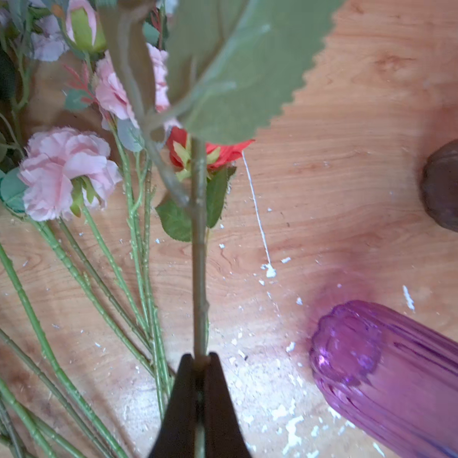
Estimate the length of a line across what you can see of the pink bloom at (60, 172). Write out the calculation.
Real size ≈ 6.1 cm
Endpoints: (24, 183), (108, 159)
Apparent size = √((108 - 24)² + (183 - 159)²) = 87 px
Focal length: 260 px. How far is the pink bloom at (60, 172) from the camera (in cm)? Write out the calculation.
Distance = focal length × real size / apparent size = 260 × 6.1 / 87 = 18.2 cm
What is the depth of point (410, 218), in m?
0.30
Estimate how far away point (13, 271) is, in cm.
19.4
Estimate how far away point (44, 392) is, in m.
0.23
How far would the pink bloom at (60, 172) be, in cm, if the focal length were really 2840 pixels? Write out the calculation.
Distance = focal length × real size / apparent size = 2840 × 6.1 / 87 = 199.1 cm
